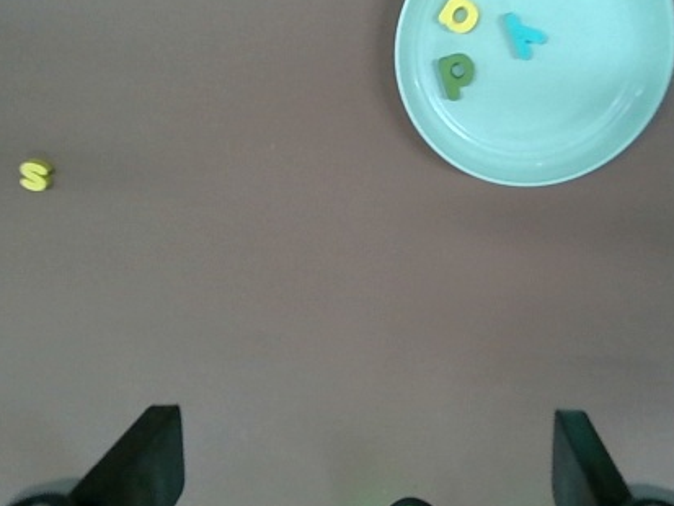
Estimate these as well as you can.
gripper-frame offset to the blue plate at (544, 105): right 0.11 m, then up 0.09 m, then forward 0.33 m
